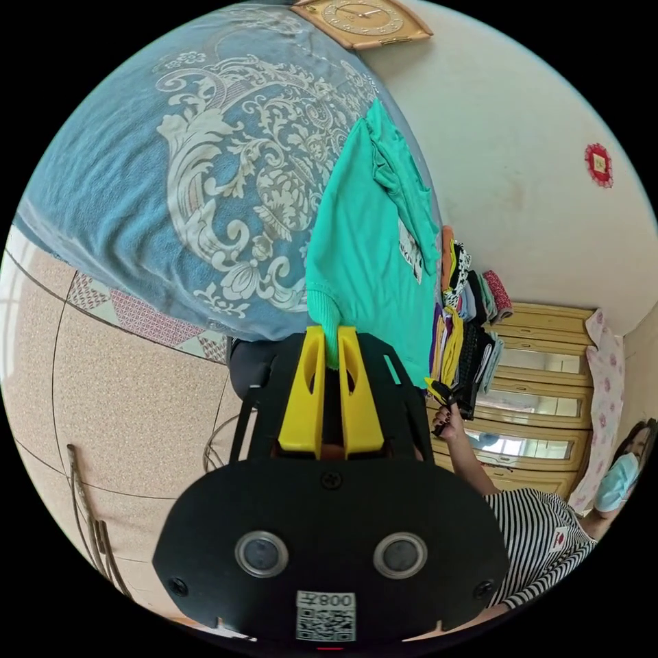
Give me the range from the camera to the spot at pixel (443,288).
~93.0 cm.

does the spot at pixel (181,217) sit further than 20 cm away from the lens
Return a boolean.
False

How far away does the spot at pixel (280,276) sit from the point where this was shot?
~17.6 cm.

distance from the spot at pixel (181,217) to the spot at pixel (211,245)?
~3.3 cm.

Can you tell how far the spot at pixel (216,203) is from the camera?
~11.4 cm.

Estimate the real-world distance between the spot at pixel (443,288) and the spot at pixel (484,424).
~143.7 cm.

